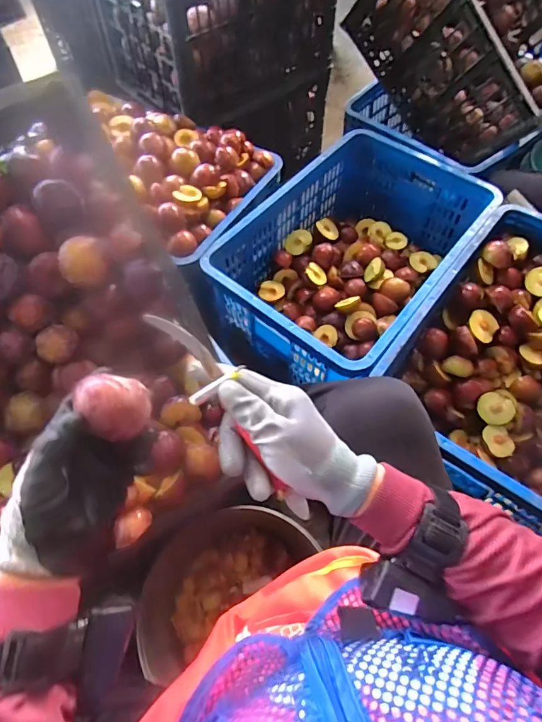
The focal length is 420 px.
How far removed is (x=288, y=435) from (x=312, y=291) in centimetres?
64.7

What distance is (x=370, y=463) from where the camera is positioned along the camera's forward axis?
33.3 centimetres

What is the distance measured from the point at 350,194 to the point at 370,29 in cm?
37.4

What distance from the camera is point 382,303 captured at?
2.921 ft

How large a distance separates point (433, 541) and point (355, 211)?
36.08 inches

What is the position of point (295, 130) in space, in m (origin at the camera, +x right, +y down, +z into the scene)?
(0.071, -0.671, 1.231)

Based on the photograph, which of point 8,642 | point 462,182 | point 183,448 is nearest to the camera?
point 8,642

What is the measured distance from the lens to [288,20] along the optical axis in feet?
3.017

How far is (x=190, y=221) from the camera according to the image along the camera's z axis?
0.761 meters

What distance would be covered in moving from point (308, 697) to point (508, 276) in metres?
0.791

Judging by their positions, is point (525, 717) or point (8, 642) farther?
point (8, 642)

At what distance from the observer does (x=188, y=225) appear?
76.0 centimetres

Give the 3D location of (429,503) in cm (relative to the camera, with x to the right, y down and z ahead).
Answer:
(12.0, 10.8, 32.0)

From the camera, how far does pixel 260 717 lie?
10.24 inches

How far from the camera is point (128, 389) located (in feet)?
1.108

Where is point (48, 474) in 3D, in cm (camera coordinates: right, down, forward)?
(-16.0, 8.1, 30.4)

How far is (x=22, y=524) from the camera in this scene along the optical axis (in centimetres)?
30.3

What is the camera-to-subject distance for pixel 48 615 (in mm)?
314

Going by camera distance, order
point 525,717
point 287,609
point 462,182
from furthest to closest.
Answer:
point 462,182 → point 287,609 → point 525,717

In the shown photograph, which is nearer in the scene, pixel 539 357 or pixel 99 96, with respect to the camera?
pixel 539 357

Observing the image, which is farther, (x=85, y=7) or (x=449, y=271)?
(x=85, y=7)

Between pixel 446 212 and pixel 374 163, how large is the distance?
19.9cm

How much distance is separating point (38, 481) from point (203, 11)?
0.907 m
